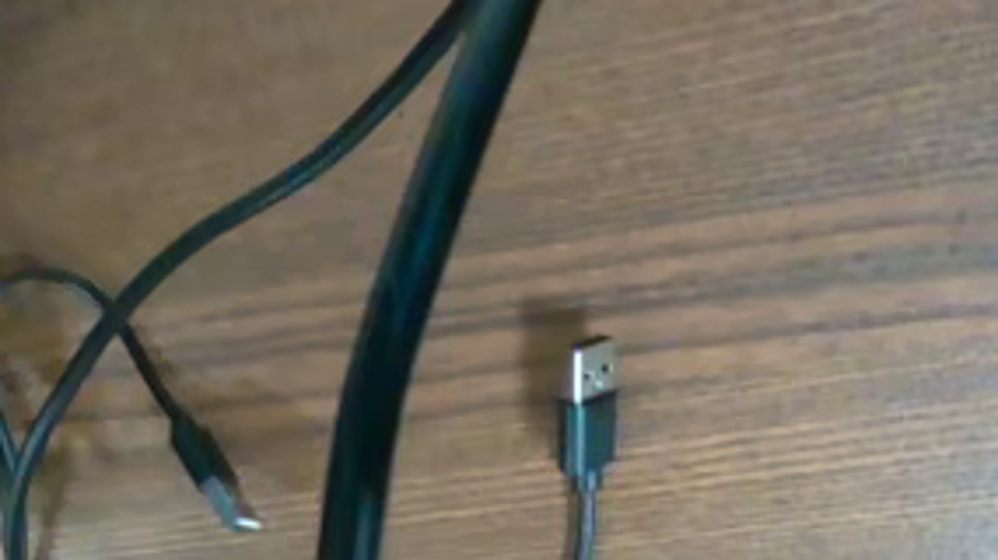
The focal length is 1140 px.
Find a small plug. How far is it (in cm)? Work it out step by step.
Position in the image: (197, 449)
Edge pixels: (178, 420), (251, 531)
Size in pixels = sqrt((251 - 178)^2 + (531 - 420)^2) = 133 px
Actual size ≈ 3.4 cm
Distance from the camera = focal length * actual size / size in pixels = 1140 * 3.4 / 133 = 29.1 cm
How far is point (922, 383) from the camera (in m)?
0.242
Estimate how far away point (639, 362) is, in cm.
25.8
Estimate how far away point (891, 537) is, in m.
0.248
